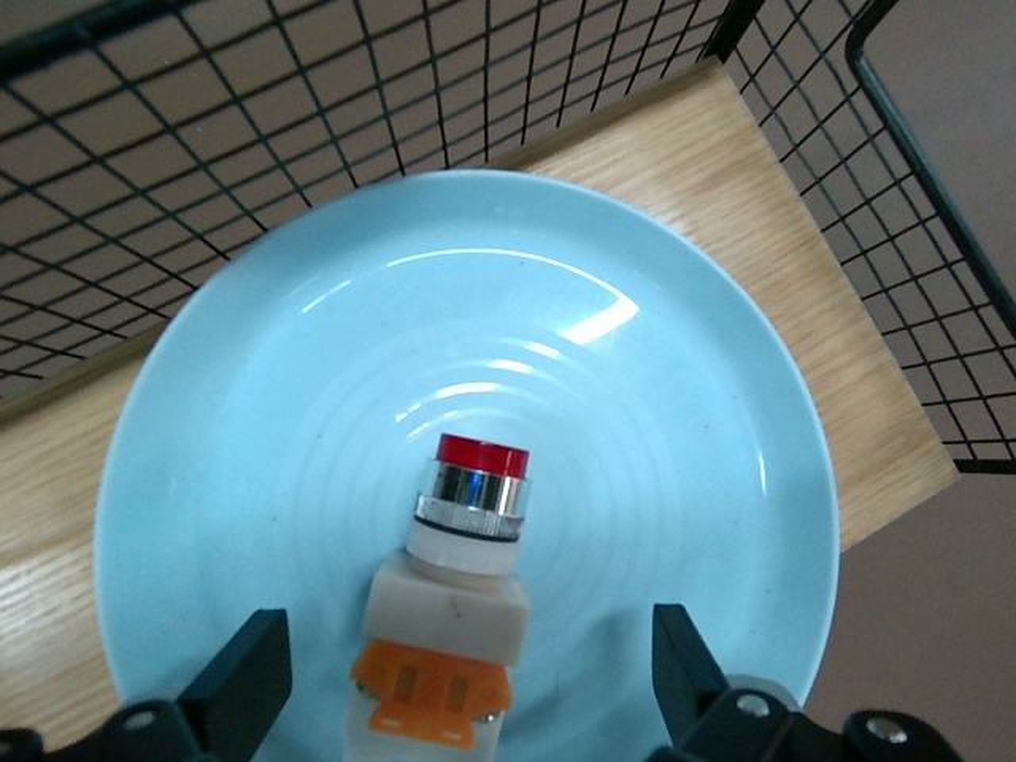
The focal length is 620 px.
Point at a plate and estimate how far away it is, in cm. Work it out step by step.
Position in the image: (223, 477)
Endpoints: (105, 466), (829, 466)
Apparent size = 829 - 105 = 724 px
Actual size ~ 20.3 cm
Distance from the camera = focal length * actual size / apparent size = 620 * 20.3 / 724 = 17.4 cm
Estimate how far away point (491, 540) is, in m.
0.16
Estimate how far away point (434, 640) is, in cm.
15.4
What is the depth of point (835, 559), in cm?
18.3
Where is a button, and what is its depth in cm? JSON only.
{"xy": [461, 580], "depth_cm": 16.2}
